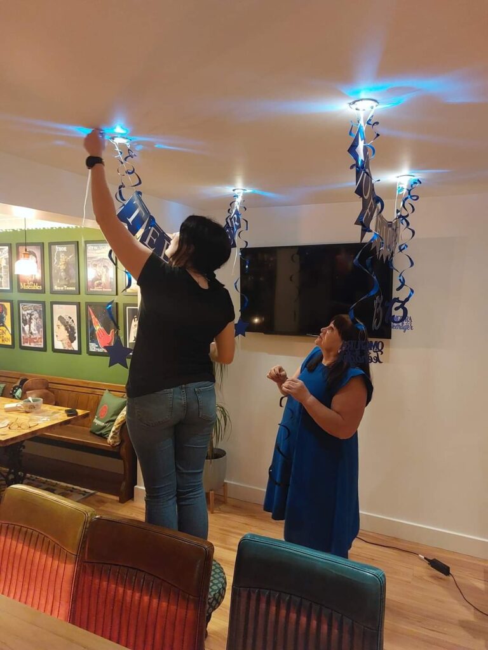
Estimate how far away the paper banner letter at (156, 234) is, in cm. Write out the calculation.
Edge pixels: (149, 214), (165, 259)
Physical span ≈ 19.7 cm
Apparent span = √((165 - 149)² + (259 - 214)²) = 48 px
Focal length ≈ 440 px
Depth = focal length × physical span / apparent span = 440 × 19.7 / 48 = 180.6 cm
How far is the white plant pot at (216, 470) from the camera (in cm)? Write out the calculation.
Edge pixels: (217, 447), (213, 492)
Physical span ≈ 33.9 cm
Apparent span = √((217 - 213)² + (492 - 447)²) = 45 px
Depth = focal length × physical span / apparent span = 440 × 33.9 / 45 = 331.5 cm
